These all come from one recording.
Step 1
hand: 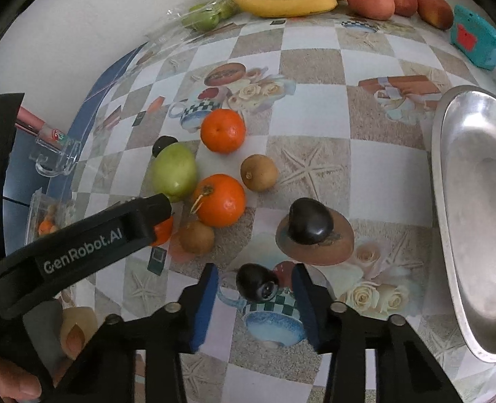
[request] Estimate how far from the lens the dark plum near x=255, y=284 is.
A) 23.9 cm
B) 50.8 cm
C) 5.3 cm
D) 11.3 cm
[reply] D
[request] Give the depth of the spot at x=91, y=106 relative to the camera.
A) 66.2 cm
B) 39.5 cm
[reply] B
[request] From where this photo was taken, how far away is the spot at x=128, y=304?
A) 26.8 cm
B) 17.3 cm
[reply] B
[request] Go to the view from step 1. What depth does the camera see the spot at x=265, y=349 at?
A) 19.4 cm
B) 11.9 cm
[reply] B
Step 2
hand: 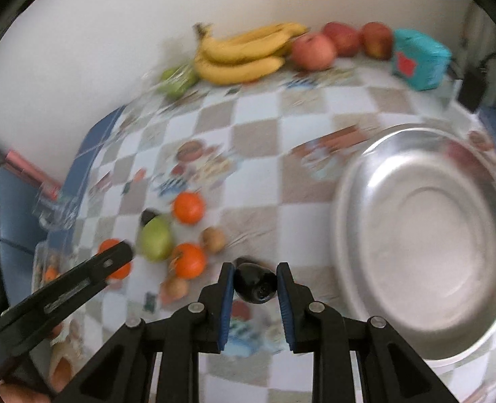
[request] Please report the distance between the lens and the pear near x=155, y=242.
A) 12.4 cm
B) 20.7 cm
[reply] B
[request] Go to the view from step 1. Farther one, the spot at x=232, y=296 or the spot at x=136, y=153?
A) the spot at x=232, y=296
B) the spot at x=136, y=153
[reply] B
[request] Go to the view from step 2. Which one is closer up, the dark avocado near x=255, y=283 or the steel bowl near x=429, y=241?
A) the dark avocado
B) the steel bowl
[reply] A
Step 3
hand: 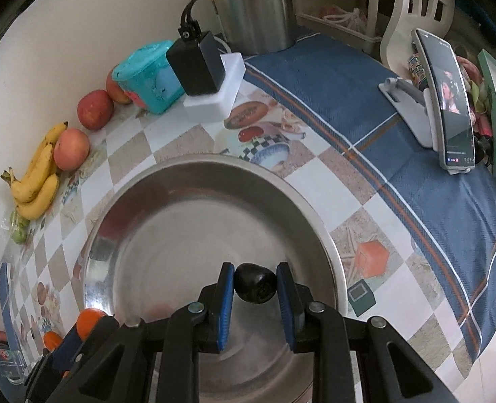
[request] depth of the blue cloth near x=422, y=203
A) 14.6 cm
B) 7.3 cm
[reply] A
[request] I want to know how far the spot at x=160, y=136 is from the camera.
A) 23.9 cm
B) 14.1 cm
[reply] A
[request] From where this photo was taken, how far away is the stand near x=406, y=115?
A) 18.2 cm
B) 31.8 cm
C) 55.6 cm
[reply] A
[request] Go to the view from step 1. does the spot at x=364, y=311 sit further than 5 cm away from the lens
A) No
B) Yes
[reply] B
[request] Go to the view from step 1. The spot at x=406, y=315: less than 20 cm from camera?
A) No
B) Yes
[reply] B
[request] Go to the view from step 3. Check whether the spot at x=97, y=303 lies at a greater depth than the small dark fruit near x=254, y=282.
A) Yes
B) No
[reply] A
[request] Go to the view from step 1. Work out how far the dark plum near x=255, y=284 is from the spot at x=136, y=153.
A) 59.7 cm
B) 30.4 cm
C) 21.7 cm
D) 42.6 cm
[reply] C
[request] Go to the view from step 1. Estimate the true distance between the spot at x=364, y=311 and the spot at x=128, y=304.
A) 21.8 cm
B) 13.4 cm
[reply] A
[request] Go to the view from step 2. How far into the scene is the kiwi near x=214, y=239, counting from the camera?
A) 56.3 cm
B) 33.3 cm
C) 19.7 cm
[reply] C
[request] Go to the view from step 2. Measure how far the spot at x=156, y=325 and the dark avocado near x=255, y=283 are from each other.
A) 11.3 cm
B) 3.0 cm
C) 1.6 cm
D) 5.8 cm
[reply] D
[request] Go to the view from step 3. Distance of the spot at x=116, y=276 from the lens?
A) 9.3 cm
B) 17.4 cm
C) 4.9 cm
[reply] B
